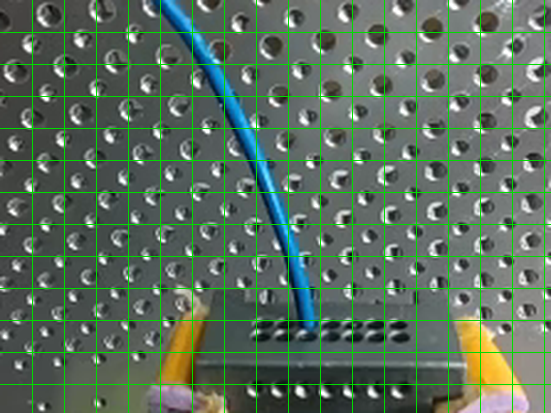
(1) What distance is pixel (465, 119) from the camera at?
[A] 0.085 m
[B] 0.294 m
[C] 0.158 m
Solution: B
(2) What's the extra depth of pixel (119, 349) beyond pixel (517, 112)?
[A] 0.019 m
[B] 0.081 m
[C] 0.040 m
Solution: B
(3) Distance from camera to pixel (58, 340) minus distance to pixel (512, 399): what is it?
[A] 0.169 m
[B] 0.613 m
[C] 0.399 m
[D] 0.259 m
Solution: D
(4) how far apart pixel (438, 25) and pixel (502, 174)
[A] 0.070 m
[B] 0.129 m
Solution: A
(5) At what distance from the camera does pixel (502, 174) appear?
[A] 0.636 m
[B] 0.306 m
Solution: B
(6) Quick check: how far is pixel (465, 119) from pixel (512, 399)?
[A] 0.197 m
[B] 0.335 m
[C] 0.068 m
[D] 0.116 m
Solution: A
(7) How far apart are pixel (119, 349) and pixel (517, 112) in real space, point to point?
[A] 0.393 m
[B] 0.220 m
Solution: B
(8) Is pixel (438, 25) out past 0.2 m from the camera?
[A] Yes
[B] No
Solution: A
